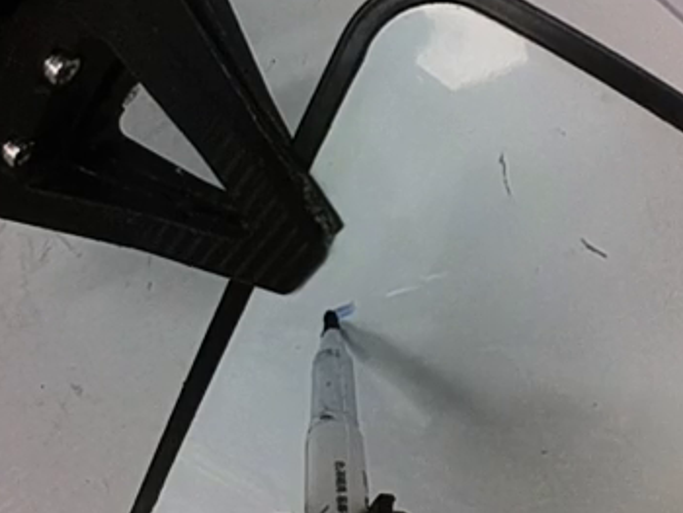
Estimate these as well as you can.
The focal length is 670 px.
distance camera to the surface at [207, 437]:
17 cm
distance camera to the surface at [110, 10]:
10 cm
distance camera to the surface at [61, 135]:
13 cm
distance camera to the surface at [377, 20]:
12 cm
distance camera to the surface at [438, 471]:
15 cm
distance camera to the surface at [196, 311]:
29 cm
